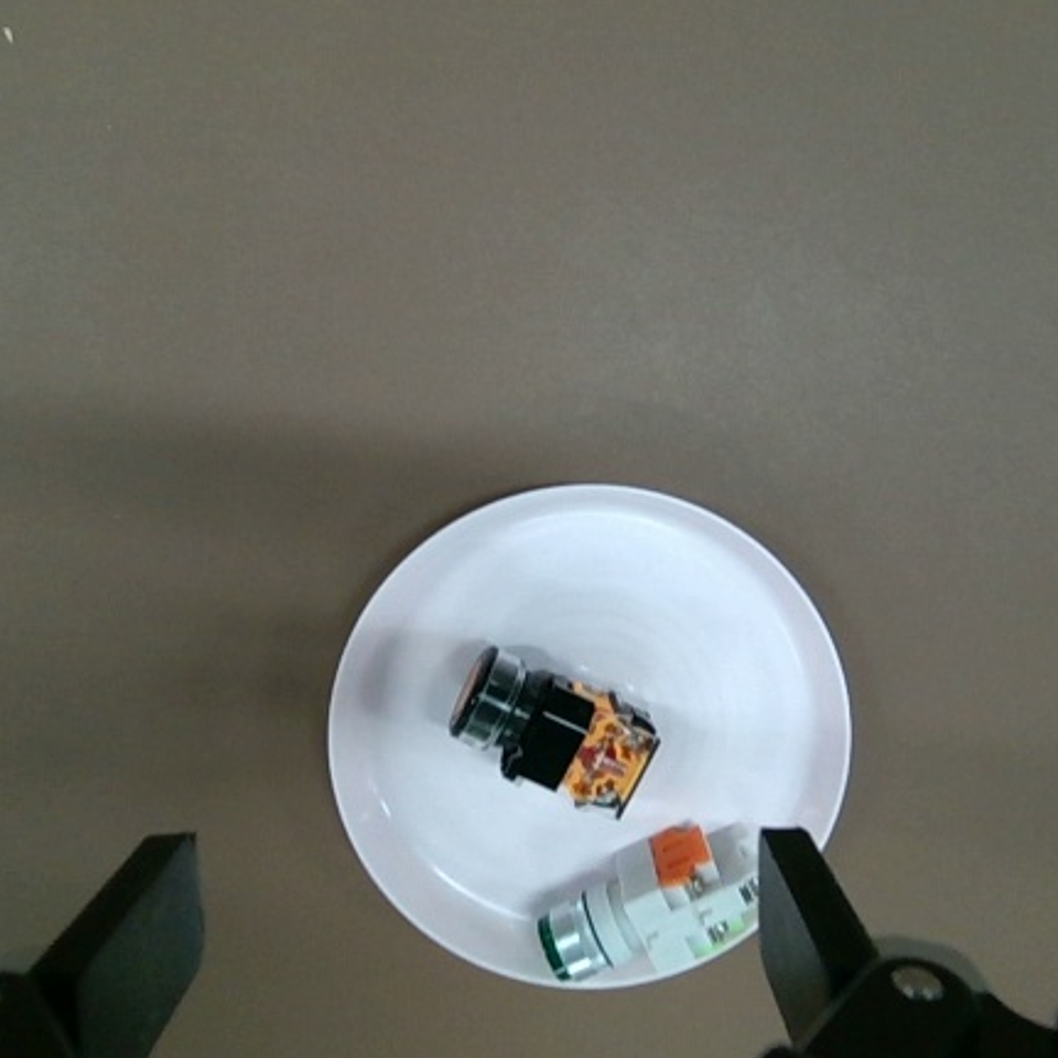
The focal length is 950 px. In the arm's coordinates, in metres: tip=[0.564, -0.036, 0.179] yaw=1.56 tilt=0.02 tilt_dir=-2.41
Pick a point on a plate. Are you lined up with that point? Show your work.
Plate: pixel (624, 590)
Where the gripper would land: (513, 617)
Offset right in the image ~ 0.041 m
Offset up in the image ~ 0.009 m
Image right, in the arm's axes = (cos(yaw), sin(yaw)) = (cos(1.56), sin(1.56)) = (0.011, 1.000)
Image up, in the arm's axes = (-sin(yaw), cos(yaw)) = (-1.000, 0.011)
Move = offset right * image right + offset up * image up = 0.041 * (0.011, 1.000) + 0.009 * (-1.000, 0.011) = (-0.009, 0.041) m
New position = tip + move = (0.564, -0.036) + (-0.009, 0.041) = (0.555, 0.005) m
Length of the move = sqrt((-0.009)**2 + 0.041**2) = 0.042 m
Lined up (within 0.02 m)? 0.042 >= 0.02, so no
